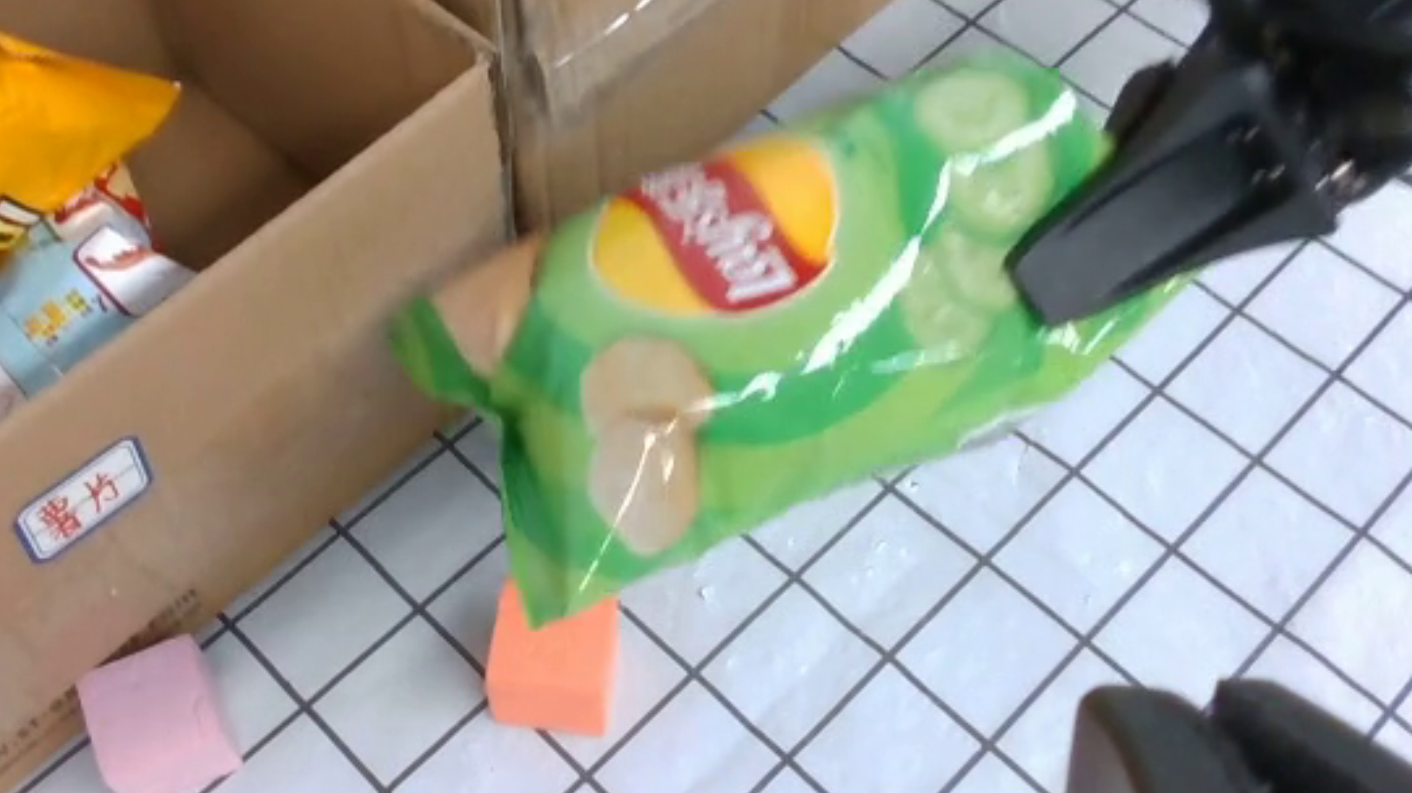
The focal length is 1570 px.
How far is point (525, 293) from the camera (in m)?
0.43
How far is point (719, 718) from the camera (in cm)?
49.7
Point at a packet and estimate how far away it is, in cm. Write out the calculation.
Position in the image: (784, 322)
Opposite edges: (503, 441), (1050, 208)
Size in the image = √((1050 − 503)² + (441 − 208)²) = 595 px
Actual size ≈ 15.5 cm
Distance from the camera = focal length × actual size ÷ size in the image = 1570 × 15.5 ÷ 595 = 40.9 cm
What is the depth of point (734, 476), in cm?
41.3
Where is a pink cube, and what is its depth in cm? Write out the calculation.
Position in the image: (152, 708)
Opposite edges: (94, 748), (219, 702)
Size in the image = √((219 − 94)² + (748 − 702)²) = 133 px
Actual size ≈ 3.8 cm
Distance from the camera = focal length × actual size ÷ size in the image = 1570 × 3.8 ÷ 133 = 44.9 cm
